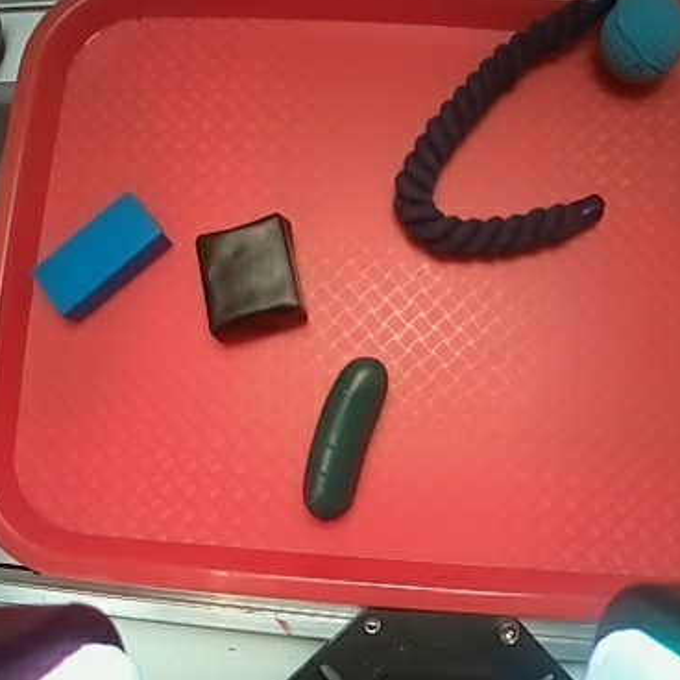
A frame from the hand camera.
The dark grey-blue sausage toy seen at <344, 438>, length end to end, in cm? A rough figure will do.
7

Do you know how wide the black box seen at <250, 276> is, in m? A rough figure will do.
0.04

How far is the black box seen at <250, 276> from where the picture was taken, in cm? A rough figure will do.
28

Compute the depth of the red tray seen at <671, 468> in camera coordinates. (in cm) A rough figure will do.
28

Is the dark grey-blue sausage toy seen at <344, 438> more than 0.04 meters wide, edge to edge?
no

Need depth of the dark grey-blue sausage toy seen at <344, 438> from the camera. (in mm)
268

